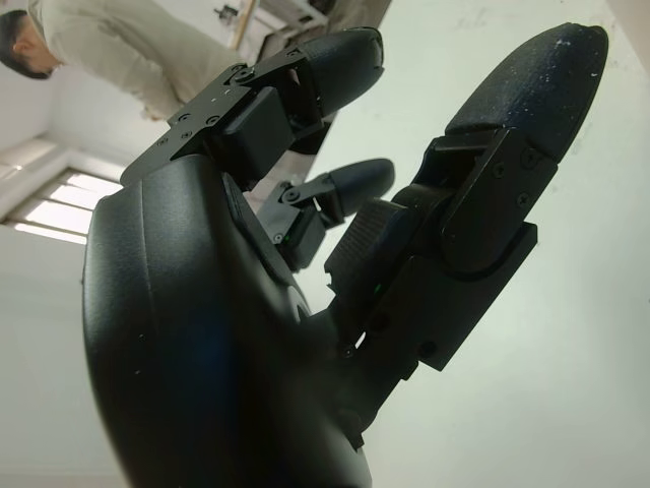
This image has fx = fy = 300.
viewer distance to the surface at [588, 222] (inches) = 5.8
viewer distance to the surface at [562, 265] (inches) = 6.0
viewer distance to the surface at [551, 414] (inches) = 5.5
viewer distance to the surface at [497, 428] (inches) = 6.2
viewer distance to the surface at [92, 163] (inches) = 119.6
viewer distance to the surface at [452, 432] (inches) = 6.9
